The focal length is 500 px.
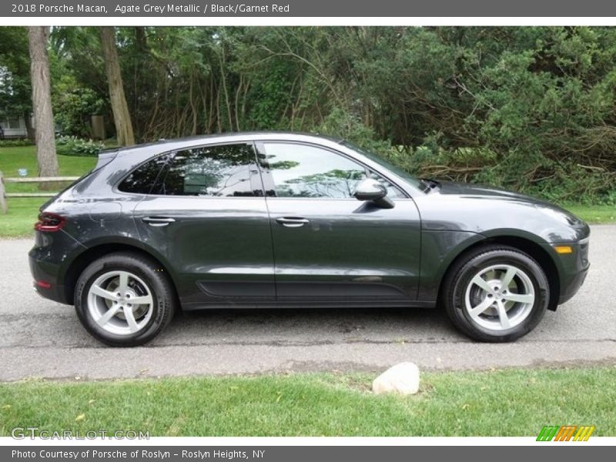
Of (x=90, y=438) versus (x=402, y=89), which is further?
(x=402, y=89)

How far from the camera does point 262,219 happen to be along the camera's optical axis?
12.7ft

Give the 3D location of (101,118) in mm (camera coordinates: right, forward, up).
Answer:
(-11251, 27141, 6097)

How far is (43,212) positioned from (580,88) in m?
9.62

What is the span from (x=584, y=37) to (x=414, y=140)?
4599 millimetres

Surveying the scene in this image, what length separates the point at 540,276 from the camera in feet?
12.8

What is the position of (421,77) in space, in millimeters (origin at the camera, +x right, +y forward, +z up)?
(2644, 11609, 3576)

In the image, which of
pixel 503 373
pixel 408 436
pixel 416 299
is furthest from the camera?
pixel 416 299

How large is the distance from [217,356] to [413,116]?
10.3 meters

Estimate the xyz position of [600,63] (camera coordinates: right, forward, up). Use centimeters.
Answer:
(558, 949, 319)

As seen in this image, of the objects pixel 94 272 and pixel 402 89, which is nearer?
pixel 94 272

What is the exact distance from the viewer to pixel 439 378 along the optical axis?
10.9ft

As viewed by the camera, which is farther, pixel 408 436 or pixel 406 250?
pixel 406 250

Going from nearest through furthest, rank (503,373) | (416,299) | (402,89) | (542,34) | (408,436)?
(408,436)
(503,373)
(416,299)
(542,34)
(402,89)

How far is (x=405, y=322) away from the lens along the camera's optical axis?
14.7 feet

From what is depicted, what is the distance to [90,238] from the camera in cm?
391

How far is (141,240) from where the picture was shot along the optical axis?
12.8 feet

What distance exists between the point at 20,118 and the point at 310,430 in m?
37.8

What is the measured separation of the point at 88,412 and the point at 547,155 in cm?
1068

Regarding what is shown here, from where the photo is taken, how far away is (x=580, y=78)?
9703mm

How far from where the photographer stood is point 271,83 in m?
18.0

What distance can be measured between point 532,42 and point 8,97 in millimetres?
31341

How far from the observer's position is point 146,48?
22516mm
